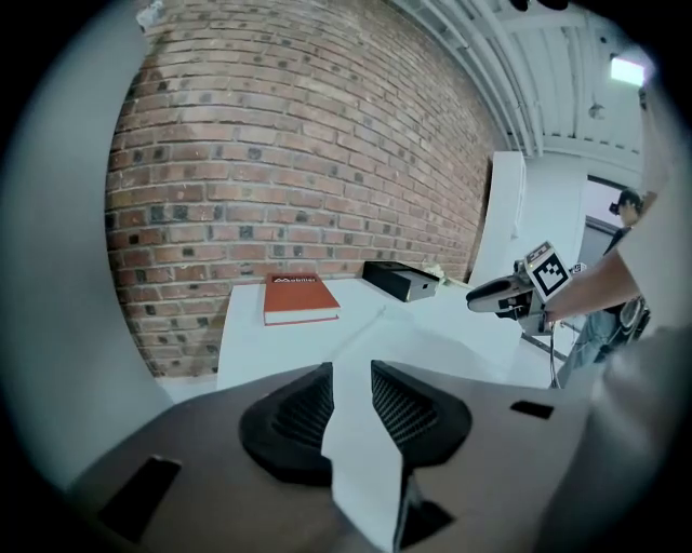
When the surface at (241, 347) and the surface at (448, 293) are compared by distance to the camera, the closer is the surface at (241, 347).
The distance between the lens and the surface at (264, 328) is 30.6 cm.
Going straight from the surface at (297, 218) to the surface at (415, 146) covers 66.7 cm.
The distance from the camera to the surface at (356, 373) is 24.3 cm.
Measured from the camera, the surface at (297, 218) is 50.4 cm away.
The distance from the surface at (264, 328) to the surface at (241, 347) is 6.5 cm.
